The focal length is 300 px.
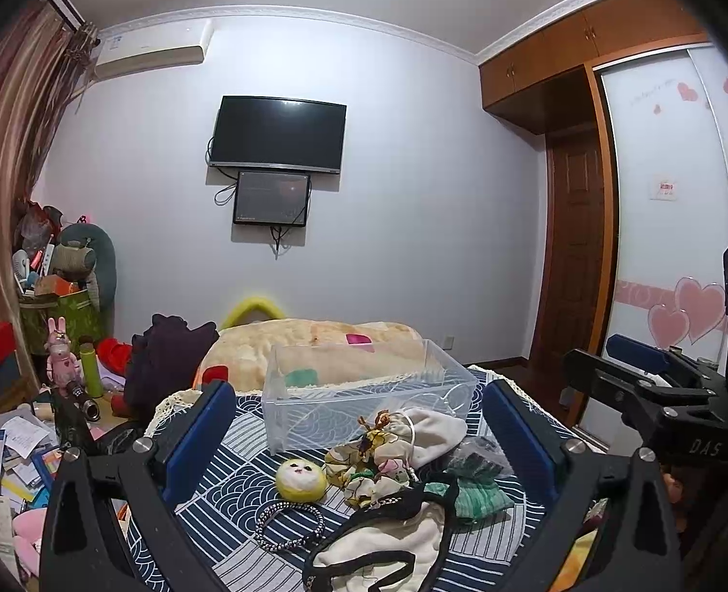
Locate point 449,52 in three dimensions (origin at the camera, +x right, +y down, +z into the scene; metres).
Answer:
(0.668, -1.866, 1.645)

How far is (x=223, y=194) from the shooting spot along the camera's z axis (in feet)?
4.662

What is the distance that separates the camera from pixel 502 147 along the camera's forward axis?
190.7 cm

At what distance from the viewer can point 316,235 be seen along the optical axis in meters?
1.622

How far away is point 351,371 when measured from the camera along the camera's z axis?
0.468m

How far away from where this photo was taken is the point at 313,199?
158.1cm

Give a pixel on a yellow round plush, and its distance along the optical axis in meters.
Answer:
(301, 478), 0.227 meters

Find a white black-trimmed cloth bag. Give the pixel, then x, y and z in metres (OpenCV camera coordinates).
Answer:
(383, 551), at (0.016, 0.192, 0.162)

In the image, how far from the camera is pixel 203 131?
1305 millimetres

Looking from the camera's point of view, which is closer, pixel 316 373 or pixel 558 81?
pixel 316 373

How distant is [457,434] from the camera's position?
273 millimetres

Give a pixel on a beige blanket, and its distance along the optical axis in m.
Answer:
(263, 344), 0.805 m

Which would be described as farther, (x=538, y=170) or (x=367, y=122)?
(x=538, y=170)

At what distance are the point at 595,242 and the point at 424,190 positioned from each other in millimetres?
1298

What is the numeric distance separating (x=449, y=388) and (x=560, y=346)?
2158 mm

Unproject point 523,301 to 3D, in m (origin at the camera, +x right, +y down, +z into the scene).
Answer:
(1.320, 0.044, 2.203)

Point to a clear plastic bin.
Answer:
(369, 396)

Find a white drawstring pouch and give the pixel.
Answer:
(427,435)

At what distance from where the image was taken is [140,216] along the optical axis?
127.7 centimetres

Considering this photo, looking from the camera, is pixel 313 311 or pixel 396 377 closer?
pixel 396 377

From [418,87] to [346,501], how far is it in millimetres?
2164

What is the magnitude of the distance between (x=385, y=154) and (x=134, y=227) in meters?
1.547
